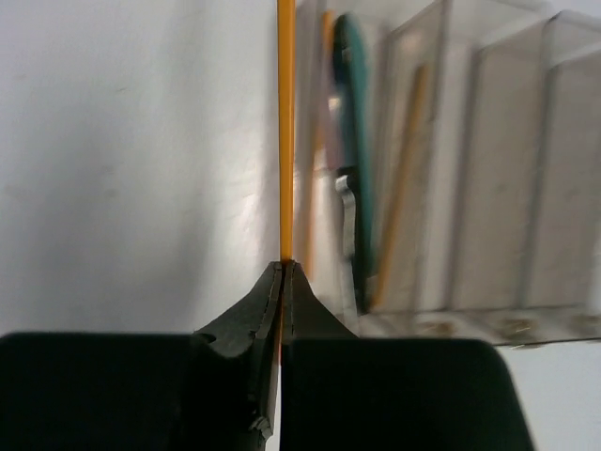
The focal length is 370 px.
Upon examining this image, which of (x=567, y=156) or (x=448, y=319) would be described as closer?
(x=448, y=319)

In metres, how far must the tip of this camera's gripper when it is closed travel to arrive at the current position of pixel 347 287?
0.145

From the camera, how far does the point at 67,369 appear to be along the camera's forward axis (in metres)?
0.032

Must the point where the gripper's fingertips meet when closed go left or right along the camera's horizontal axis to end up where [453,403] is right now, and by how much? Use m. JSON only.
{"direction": "right", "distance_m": 0.019}

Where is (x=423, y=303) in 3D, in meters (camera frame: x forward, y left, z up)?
(0.308, -0.103, -0.061)

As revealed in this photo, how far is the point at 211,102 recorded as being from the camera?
24.3 cm

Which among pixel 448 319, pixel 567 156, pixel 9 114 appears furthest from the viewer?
pixel 567 156

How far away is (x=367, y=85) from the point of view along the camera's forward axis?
268 millimetres

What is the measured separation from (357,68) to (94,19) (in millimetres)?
170

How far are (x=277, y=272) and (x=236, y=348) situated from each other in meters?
0.061

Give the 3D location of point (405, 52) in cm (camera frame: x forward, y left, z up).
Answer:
(27.4, -7.8, 13.4)

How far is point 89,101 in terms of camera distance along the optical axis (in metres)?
0.224

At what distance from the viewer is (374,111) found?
27.2 centimetres

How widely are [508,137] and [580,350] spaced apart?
0.234 metres

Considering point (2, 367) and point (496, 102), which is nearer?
point (2, 367)

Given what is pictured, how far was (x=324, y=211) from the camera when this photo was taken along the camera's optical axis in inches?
10.73

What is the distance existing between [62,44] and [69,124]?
0.046 m

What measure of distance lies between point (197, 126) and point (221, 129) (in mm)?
15

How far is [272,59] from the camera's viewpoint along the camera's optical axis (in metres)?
0.251

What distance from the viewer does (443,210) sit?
30.2 centimetres

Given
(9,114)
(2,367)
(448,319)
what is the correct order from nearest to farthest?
(2,367) < (9,114) < (448,319)

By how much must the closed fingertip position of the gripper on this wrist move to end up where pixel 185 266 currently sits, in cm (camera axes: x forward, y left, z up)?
(10.2, 7.3, -0.8)

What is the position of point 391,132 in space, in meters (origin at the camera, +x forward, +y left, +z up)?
(0.278, -0.068, 0.075)

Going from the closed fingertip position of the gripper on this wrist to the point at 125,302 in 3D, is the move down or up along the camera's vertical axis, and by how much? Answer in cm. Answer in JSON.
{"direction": "down", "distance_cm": 3.1}

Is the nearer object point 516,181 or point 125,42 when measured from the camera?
point 125,42

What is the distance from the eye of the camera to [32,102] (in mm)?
216

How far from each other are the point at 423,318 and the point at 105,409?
29.7cm
